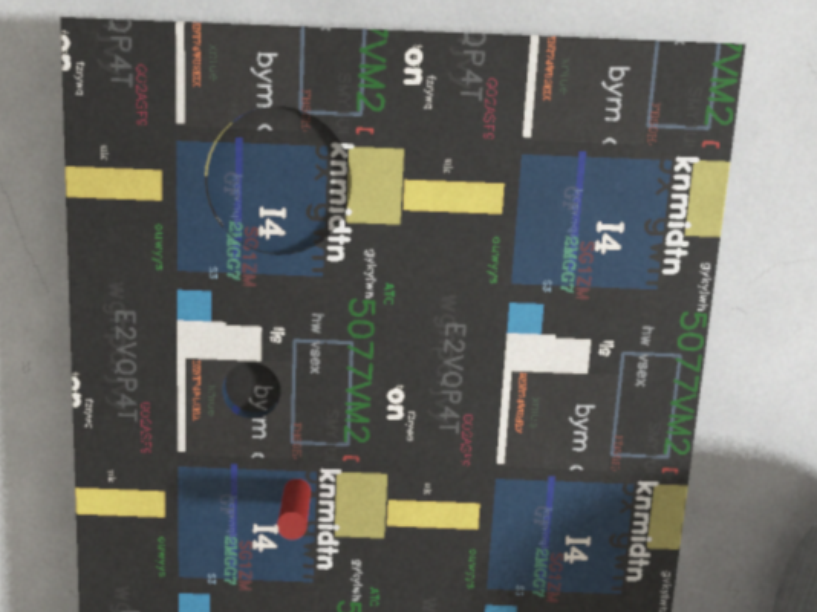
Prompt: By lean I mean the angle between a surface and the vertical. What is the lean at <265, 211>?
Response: 90°

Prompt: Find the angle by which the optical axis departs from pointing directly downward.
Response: 11°

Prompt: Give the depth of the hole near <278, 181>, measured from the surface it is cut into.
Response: 0.3 cm

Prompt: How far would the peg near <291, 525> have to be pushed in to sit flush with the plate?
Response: 2.0 cm

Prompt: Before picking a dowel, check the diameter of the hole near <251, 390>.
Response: 1.3 cm

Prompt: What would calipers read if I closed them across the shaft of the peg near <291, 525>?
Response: 0.6 cm

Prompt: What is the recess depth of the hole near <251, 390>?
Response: 0.5 cm

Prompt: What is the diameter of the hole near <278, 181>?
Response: 3.2 cm

